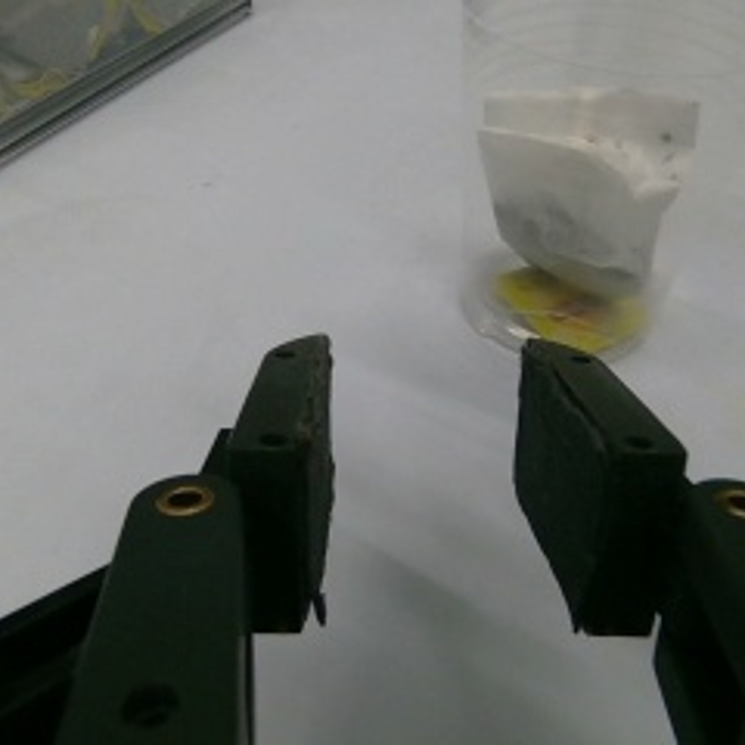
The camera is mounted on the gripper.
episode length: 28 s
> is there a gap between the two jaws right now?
Yes, the two jaws are apart with white surface showing between them.
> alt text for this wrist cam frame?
Open gripper near a clear cup on a white surface
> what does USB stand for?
Universal Serial Bus
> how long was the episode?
28 seconds
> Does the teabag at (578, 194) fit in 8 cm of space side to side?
Yes
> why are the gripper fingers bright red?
They aren't red, the gripper fingers are black.
